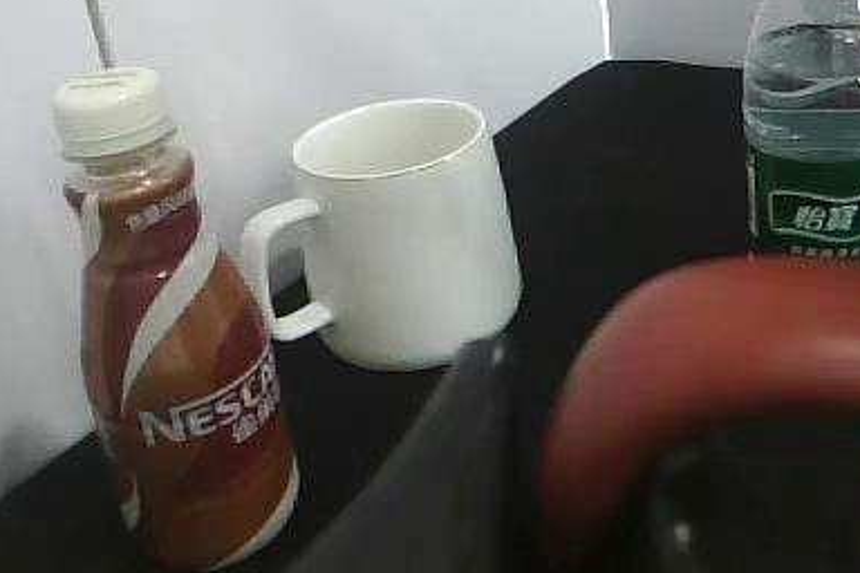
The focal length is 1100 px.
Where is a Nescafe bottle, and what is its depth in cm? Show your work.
Pixel: (175, 341)
Edge pixels: (113, 71), (222, 565)
Span in pixels = √((222 - 113)² + (565 - 71)²) = 506 px
Actual span ≈ 16.1 cm
Depth = focal length × actual span / span in pixels = 1100 × 16.1 / 506 = 35.0 cm
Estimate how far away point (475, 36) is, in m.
0.644
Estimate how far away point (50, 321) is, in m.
0.419
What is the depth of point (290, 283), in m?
0.521
